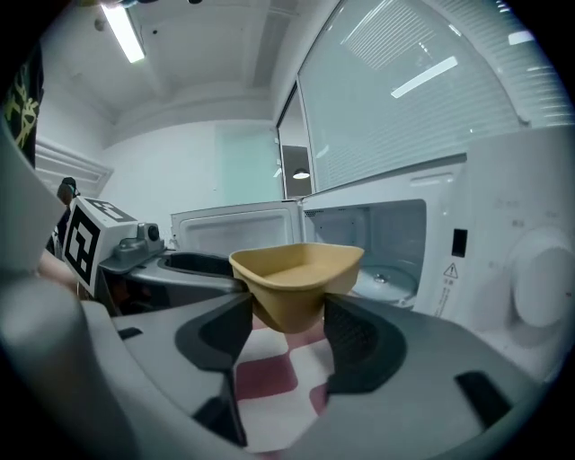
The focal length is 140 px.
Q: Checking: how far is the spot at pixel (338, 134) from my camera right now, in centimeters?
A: Around 65.6 cm.
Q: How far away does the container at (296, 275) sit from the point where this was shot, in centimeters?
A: Around 14.9 cm.
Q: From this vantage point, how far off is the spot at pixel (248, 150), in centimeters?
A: Around 165.8 cm.
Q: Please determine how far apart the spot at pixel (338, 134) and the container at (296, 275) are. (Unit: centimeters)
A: Around 82.2 cm.
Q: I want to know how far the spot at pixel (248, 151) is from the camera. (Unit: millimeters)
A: Around 1658 mm.
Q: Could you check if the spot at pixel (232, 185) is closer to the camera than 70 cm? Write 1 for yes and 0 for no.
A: 0
